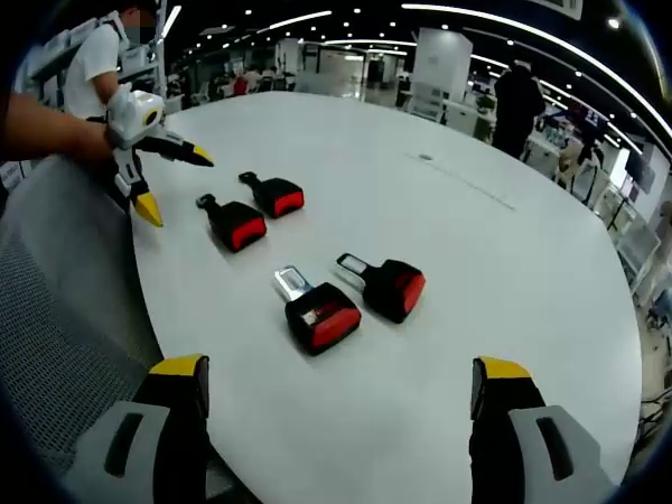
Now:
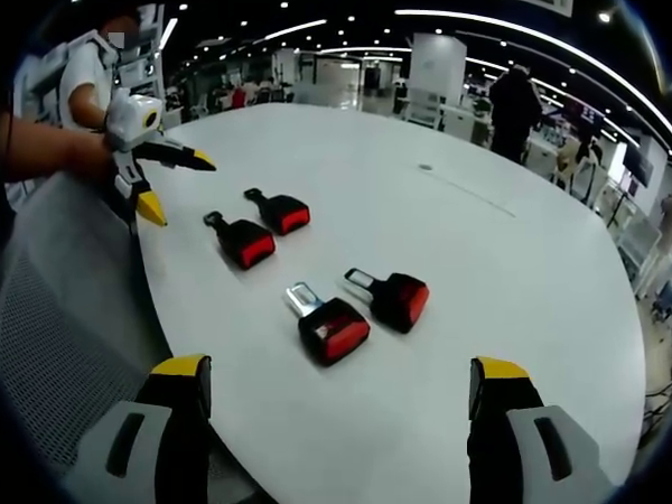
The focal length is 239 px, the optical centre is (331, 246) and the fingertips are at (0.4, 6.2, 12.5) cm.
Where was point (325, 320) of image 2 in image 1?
[314, 305]
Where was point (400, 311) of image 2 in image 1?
[394, 300]
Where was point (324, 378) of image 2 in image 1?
[311, 367]
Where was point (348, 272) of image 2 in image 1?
[341, 257]
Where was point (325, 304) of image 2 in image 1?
[314, 288]
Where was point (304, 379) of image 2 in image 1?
[291, 368]
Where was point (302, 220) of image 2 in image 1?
[296, 203]
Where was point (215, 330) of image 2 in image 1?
[201, 315]
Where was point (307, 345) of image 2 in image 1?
[294, 332]
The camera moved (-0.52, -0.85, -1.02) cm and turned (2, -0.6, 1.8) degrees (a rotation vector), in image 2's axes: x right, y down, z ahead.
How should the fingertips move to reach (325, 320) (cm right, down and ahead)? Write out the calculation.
Match in image 1: (314, 305)
Lens distortion: small
With the camera's turn undone = (314, 305) rotated by (-2, 0.6, -1.8) degrees = (318, 314)
Shift in x = 318 − 325 = -7 px, too small to triangulate
Depth by eye ≈ 19.6 cm
Right of the camera ≈ -0.5 cm
Down from the camera ≈ 6.3 cm
From the fingertips = (right, down, depth) − fingertips = (-0.5, 6.3, 19.6) − (0.4, 6.2, 12.5) = (-0.9, 0.1, 7.1) cm
Between the fingers? no
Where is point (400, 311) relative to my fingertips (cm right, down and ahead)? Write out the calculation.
Match in image 1: (394, 300)
Lens distortion: small
With the camera's turn undone = (394, 300) rotated by (-2, 0.6, -1.8) degrees = (399, 307)
Shift in y = 307 − 311 = -4 px, too small to triangulate
Depth by eye ≈ 21.1 cm
Right of the camera ≈ 6.5 cm
Down from the camera ≈ 6.2 cm
From the fingertips = (right, down, depth) − fingertips = (6.5, 6.2, 21.1) − (0.4, 6.2, 12.5) = (6.1, 0.0, 8.6) cm
Between the fingers? no
